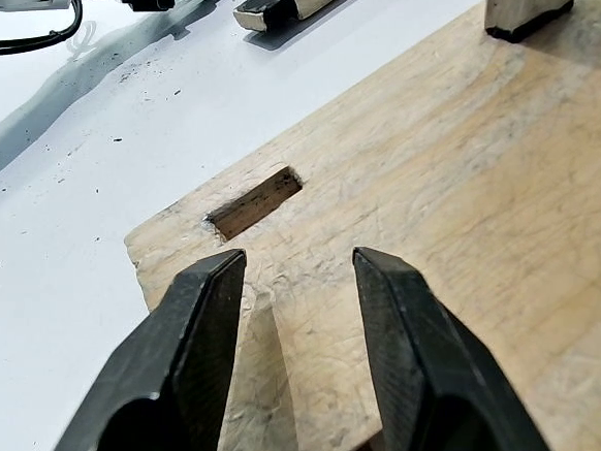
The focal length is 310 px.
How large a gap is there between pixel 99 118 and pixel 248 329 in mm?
222

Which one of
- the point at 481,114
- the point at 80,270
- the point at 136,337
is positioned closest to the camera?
the point at 136,337

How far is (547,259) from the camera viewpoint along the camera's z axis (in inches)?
3.63

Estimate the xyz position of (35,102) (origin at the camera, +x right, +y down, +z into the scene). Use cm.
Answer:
(-24.3, -11.3, 29.3)

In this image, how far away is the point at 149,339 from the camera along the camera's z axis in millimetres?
60

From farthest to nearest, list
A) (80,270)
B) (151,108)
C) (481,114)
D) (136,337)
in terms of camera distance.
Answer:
1. (151,108)
2. (80,270)
3. (481,114)
4. (136,337)

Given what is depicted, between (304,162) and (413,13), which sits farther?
(413,13)

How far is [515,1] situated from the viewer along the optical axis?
0.133 metres

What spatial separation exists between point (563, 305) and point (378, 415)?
5.9 cm

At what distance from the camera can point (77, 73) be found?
0.968 feet

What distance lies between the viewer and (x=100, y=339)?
135mm

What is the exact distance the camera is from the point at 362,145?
0.450 ft

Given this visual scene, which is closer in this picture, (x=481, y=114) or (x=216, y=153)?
(x=481, y=114)

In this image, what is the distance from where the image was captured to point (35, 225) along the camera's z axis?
0.639ft

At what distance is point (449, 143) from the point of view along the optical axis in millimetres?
124

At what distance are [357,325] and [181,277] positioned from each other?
0.180 feet

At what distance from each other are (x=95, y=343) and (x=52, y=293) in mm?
47

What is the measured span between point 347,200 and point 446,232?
0.038 meters

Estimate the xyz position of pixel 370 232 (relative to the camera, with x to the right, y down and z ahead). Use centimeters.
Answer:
(2.6, 0.3, 11.4)

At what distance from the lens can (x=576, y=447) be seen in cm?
6.9

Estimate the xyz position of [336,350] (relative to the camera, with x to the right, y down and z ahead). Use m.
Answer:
(0.011, 0.038, 0.094)

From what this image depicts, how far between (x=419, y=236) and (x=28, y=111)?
1.165 feet

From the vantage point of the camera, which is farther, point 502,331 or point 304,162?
point 304,162
